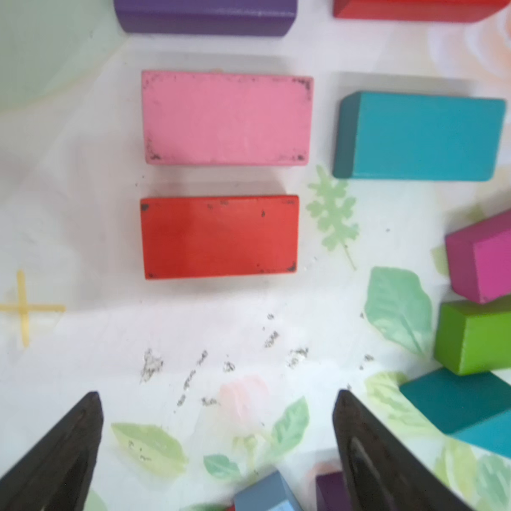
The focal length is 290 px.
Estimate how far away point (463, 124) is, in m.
0.109
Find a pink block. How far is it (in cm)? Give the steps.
Position in the image: (214, 118)
Endpoints: (143, 117), (310, 123)
Size in the image = sqrt((310 - 143)^2 + (123 - 117)^2) = 167 px
Physical size ≈ 5.9 cm
Distance = focal length * physical size / size in the image = 290 * 5.9 / 167 = 10.2 cm
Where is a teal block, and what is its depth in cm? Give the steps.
Position in the image: (419, 137)
Endpoints: (337, 134), (499, 142)
Size in the image = sqrt((499 - 337)^2 + (142 - 134)^2) = 162 px
Physical size ≈ 6.3 cm
Distance = focal length * physical size / size in the image = 290 * 6.3 / 162 = 11.3 cm
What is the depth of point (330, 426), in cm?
15.2
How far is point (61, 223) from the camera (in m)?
0.117
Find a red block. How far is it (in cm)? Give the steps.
Position in the image: (206, 236)
Endpoints: (142, 238), (297, 235)
Size in the image = sqrt((297 - 142)^2 + (238 - 235)^2) = 155 px
Physical size ≈ 6.0 cm
Distance = focal length * physical size / size in the image = 290 * 6.0 / 155 = 11.2 cm
